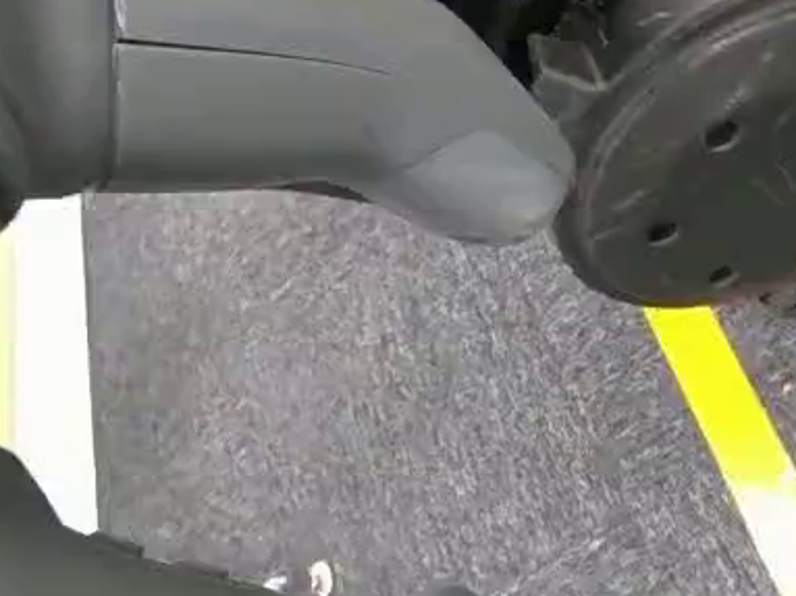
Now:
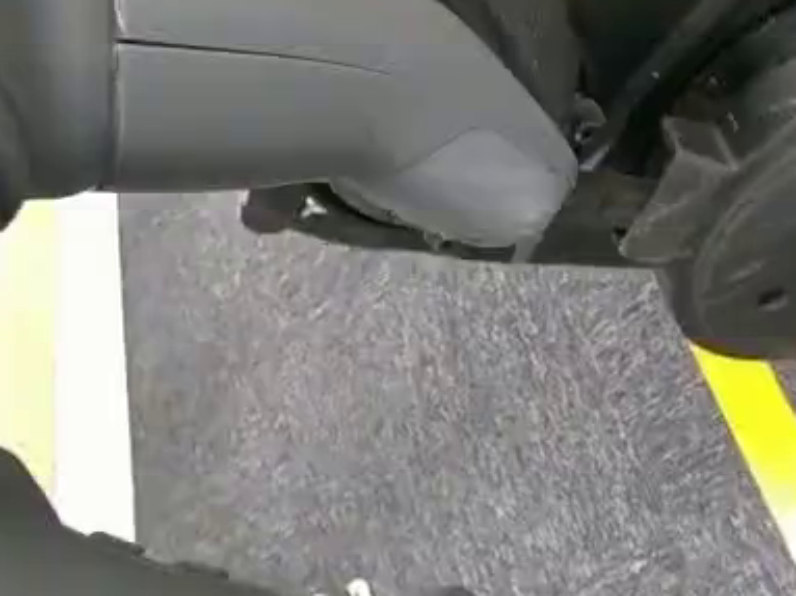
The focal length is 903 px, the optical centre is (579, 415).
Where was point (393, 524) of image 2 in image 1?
[354, 505]
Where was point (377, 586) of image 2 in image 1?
[338, 568]
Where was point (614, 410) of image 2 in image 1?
[573, 386]
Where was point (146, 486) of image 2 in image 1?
[109, 473]
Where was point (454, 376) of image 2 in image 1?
[414, 355]
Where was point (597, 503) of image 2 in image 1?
[557, 480]
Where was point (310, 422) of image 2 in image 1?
[272, 404]
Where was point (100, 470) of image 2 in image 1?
[64, 457]
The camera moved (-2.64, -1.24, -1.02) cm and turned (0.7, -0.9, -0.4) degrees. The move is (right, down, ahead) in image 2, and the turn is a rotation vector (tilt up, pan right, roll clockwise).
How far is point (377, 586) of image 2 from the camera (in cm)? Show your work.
Same point in image 1: (338, 568)
Lens distortion: small
With the camera's turn undone = (338, 568) rotated by (-0.7, 0.9, 0.4) degrees = (352, 577)
Shift in x = 352 - 377 = -25 px
Pixels from centre = 352 - 579 = -227 px
Depth = (focal length × move right - pixels from centre × move ahead) / shift = (903 × (-2.64) - (-227) × (-1.02)) / (-25) = (-2383.92 - 231.54) / (-25) = -2615.46 / (-25) = 104.6 cm
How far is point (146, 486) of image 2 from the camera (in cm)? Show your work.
Same point in image 1: (109, 473)
Lens distortion: small
With the camera's turn undone = (109, 473) rotated by (-0.7, 0.9, 0.4) degrees = (126, 480)
Shift in x = 126 - 146 = -20 px
Pixels from centre = 126 - 579 = -453 px
Depth = (focal length × move right - pixels from centre × move ahead) / shift = (903 × (-2.64) - (-453) × (-1.02)) / (-20) = (-2383.92 - 462.06) / (-20) = -2845.98 / (-20) = 142.3 cm
